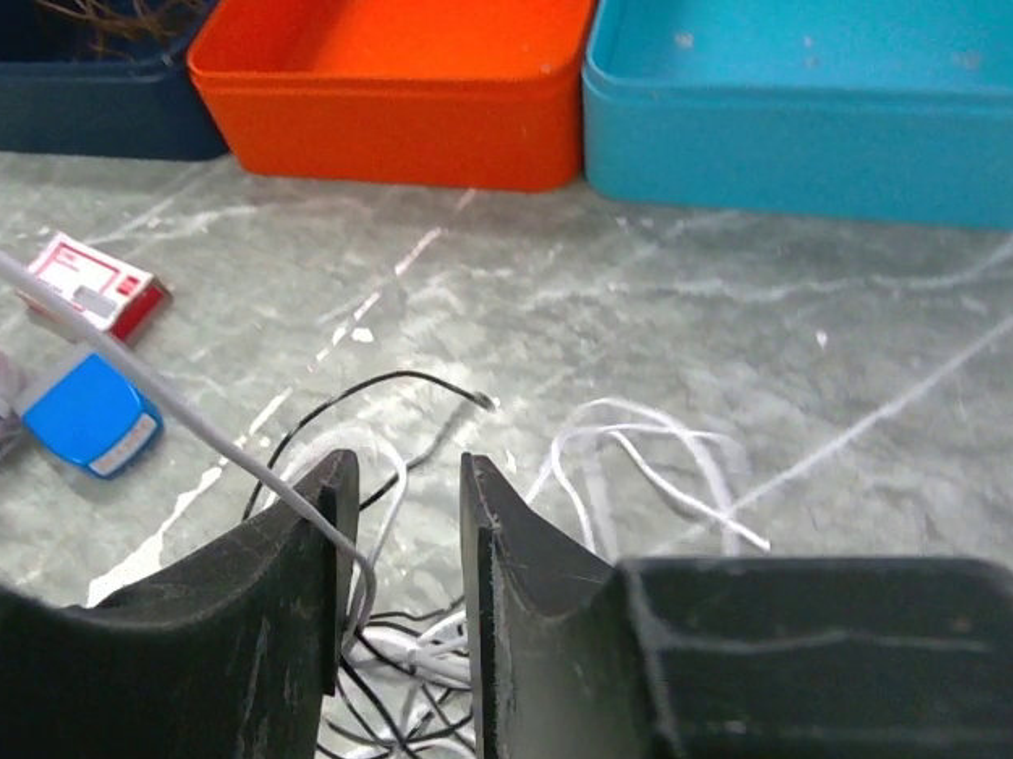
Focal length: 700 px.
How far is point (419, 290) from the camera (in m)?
0.305
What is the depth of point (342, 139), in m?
0.325
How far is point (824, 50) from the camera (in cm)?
32.8
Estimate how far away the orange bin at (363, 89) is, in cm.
32.0
